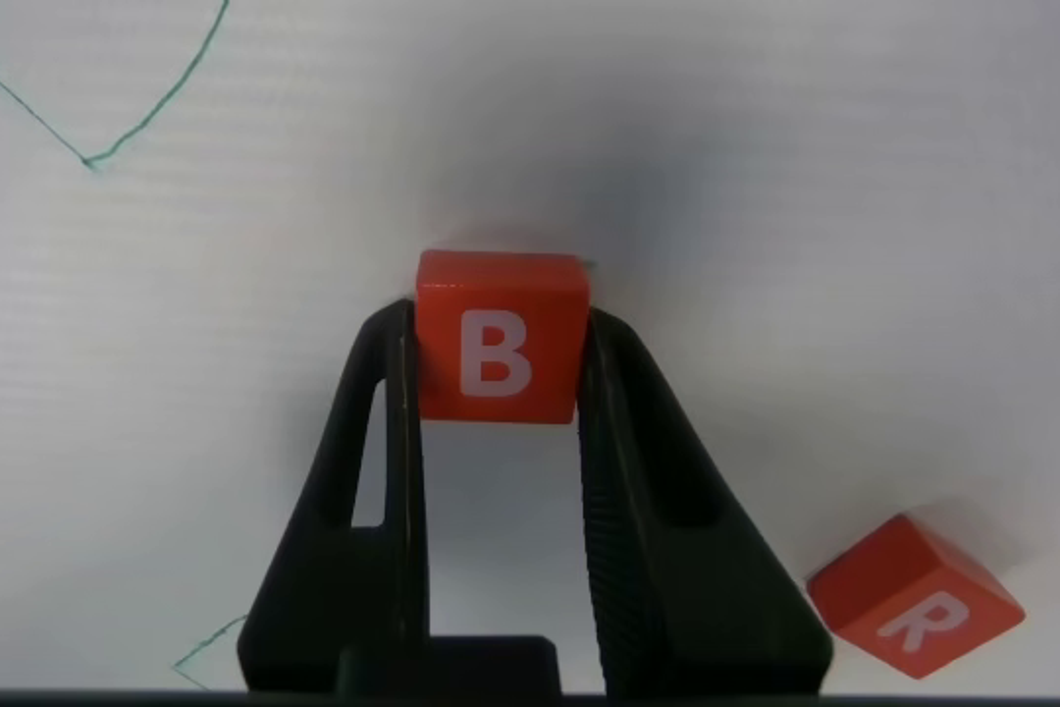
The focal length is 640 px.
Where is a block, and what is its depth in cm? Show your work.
Pixel: (909, 599)
Edges: (866, 537), (955, 658)
Span in pixels = sqrt((955 - 866)^2 + (658 - 537)^2) = 150 px
Real span: about 3.3 cm
Distance = focal length * real span / span in pixels = 640 * 3.3 / 150 = 14.1 cm
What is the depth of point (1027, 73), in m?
0.10
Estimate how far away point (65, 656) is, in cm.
18.8
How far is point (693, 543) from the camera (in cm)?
7.5
